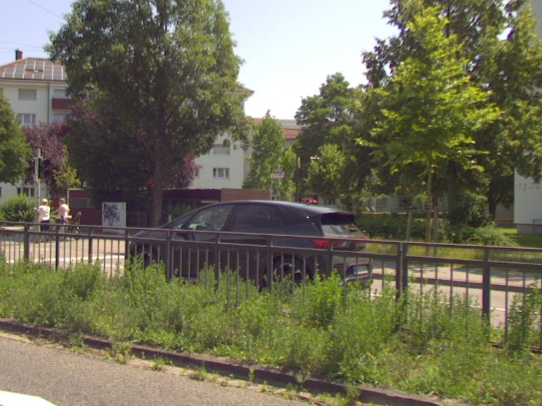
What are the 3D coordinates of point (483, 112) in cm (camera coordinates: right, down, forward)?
(499, -215, 1619)

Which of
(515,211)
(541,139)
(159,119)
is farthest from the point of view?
(515,211)

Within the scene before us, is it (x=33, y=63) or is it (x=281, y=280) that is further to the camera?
(x=33, y=63)

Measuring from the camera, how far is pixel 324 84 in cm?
8064

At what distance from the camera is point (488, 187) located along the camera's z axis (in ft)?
84.7

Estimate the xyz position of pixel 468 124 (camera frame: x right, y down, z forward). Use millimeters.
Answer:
(4670, -1885, 16230)

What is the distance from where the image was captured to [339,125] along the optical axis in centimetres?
7482

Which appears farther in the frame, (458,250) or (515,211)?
(515,211)

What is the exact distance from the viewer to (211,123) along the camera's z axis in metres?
29.6

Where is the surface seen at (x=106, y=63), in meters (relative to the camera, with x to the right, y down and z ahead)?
(-6.66, -5.51, 24.09)

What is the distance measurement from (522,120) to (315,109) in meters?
56.0

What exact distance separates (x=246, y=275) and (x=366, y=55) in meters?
19.4

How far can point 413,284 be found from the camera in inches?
245

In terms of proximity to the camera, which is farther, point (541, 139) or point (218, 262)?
point (541, 139)

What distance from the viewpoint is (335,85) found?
7719cm

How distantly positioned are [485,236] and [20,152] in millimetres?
42167

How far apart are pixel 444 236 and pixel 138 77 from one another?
2219cm

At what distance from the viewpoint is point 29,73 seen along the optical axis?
6274 centimetres

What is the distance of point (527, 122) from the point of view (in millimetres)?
22119

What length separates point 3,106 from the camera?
40824mm

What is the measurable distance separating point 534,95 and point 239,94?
12.4 m

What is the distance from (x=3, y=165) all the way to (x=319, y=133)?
42.3 meters

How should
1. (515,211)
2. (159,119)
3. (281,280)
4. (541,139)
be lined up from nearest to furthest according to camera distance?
(281,280) → (541,139) → (159,119) → (515,211)
